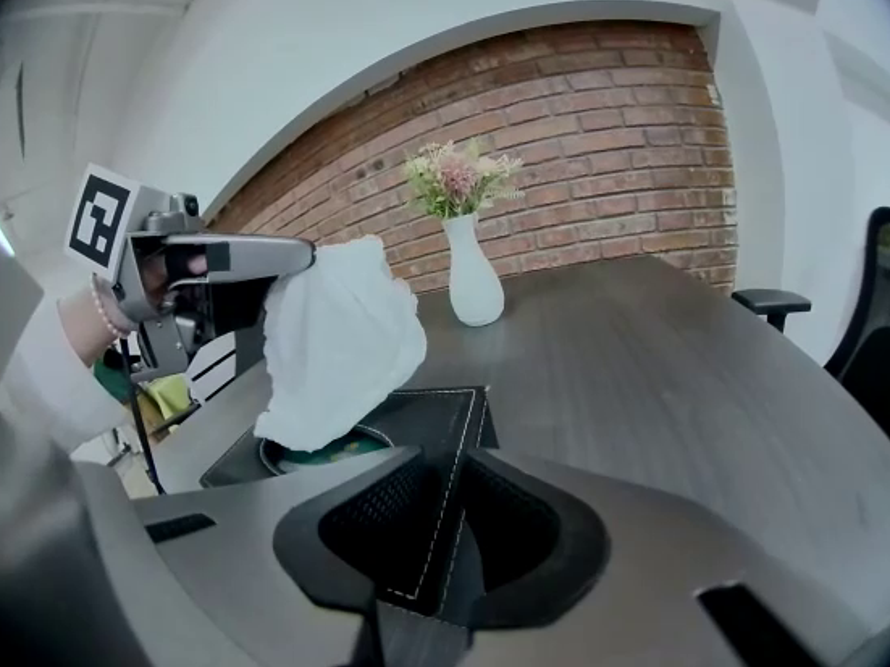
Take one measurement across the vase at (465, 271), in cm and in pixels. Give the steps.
Actual size ≈ 8.1 cm
Edges: (449, 277), (490, 264)
Size in the image = √((490 − 449)² + (277 − 264)²) = 43 px
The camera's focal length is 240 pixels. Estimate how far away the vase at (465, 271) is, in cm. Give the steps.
Distance from the camera = focal length × actual size ÷ size in the image = 240 × 8.1 ÷ 43 = 45.2 cm
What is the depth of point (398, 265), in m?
0.802
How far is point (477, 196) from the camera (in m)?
0.366
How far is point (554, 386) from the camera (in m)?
0.269
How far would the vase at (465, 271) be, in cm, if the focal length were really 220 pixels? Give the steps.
Distance from the camera = focal length × actual size ÷ size in the image = 220 × 8.1 ÷ 43 = 41.4 cm
